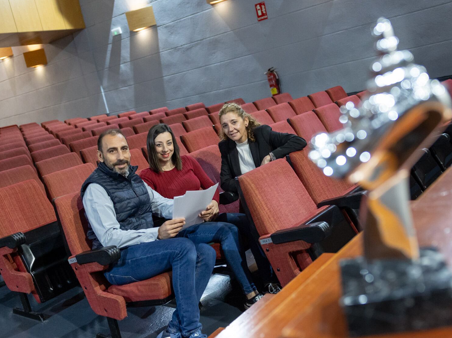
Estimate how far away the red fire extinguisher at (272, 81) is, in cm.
596.5
